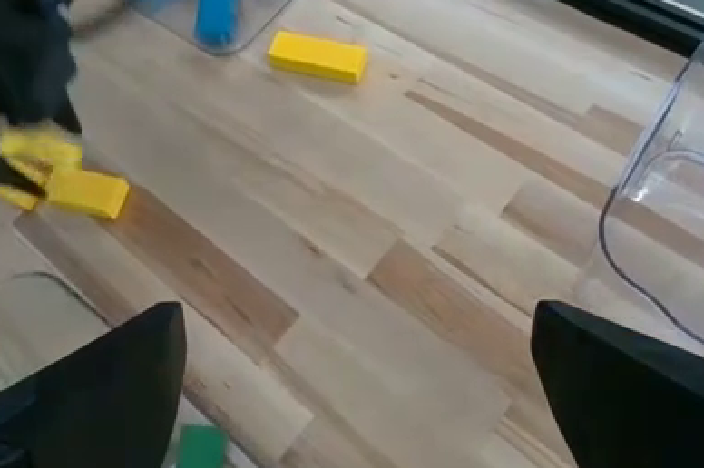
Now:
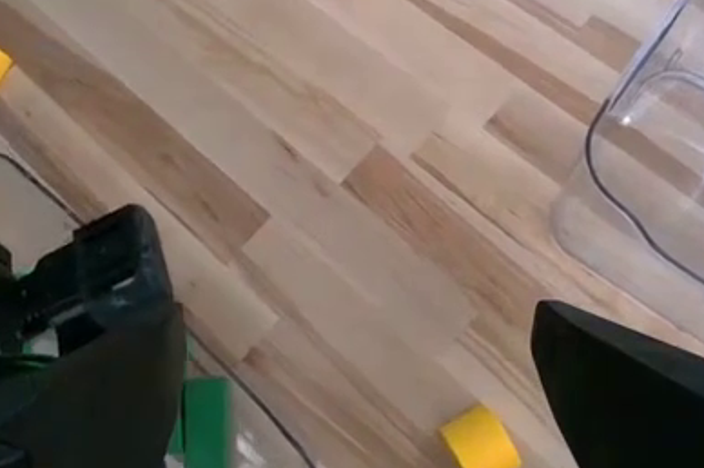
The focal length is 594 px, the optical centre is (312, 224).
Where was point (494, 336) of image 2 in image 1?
[529, 423]
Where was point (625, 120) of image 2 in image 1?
[635, 200]
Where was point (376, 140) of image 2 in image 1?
[397, 235]
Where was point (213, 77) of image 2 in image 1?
[238, 184]
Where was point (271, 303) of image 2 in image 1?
[305, 402]
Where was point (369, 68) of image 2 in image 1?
[384, 167]
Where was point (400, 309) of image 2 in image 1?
[433, 401]
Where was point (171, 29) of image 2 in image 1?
[197, 143]
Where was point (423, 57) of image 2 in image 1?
[435, 153]
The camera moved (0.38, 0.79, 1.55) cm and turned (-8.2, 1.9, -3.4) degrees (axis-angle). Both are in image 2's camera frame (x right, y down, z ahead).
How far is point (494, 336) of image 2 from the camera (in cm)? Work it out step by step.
Match in image 1: (529, 423)
Lens distortion: small
Without the rotation = (529, 423) rotated by (8.2, -1.9, 3.4) degrees = (490, 342)
Shift in y = 342 - 336 = 6 px, too small to triangulate
Depth ≈ 34.8 cm
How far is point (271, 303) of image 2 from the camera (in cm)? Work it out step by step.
Match in image 1: (305, 402)
Lens distortion: small
Without the rotation = (305, 402) rotated by (8.2, -1.9, 3.4) degrees = (278, 312)
Shift in y = 312 - 303 = 9 px, too small to triangulate
Depth ≈ 36.9 cm
